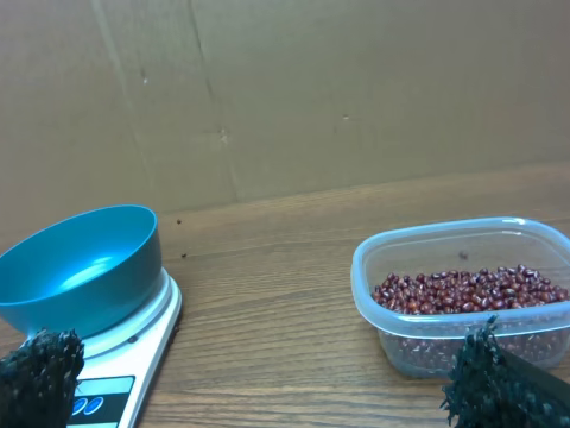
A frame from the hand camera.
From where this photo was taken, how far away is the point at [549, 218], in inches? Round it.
Close to 17 inches.
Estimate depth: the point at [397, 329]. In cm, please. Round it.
Its depth is about 25 centimetres.
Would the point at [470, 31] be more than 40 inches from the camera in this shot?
no
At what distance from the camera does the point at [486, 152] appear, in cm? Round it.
Somewhere near 58 centimetres.
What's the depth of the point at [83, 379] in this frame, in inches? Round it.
About 13 inches.
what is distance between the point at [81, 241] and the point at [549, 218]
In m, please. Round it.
I get 0.53 metres.
